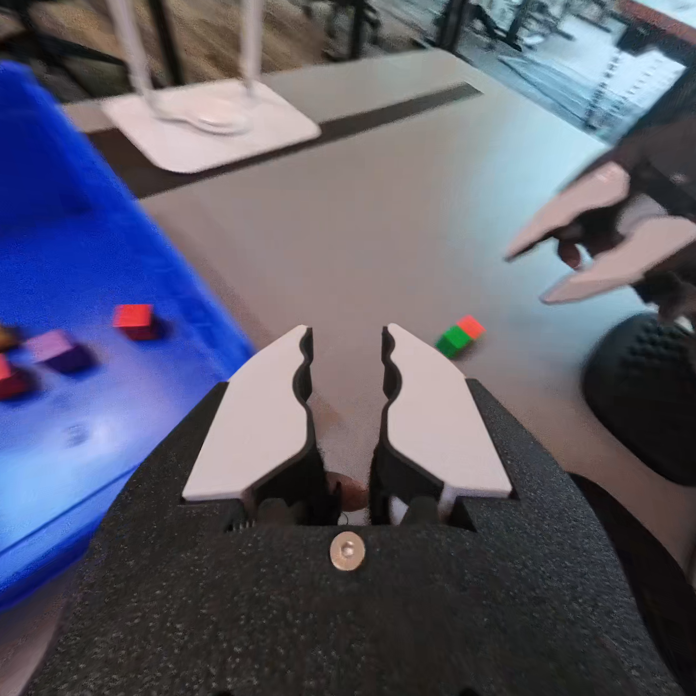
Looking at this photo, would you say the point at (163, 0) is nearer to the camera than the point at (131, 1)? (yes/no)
Yes.
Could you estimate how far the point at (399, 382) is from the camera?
Approximately 9.2 centimeters.
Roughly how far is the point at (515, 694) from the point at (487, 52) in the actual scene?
Approximately 427.9 centimeters.
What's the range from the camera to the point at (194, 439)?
Approximately 7.5 centimeters.
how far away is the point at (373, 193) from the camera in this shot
Approximately 37.5 centimeters.
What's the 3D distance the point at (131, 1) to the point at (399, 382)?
Approximately 357.2 centimeters.
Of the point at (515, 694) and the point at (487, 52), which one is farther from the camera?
The point at (487, 52).
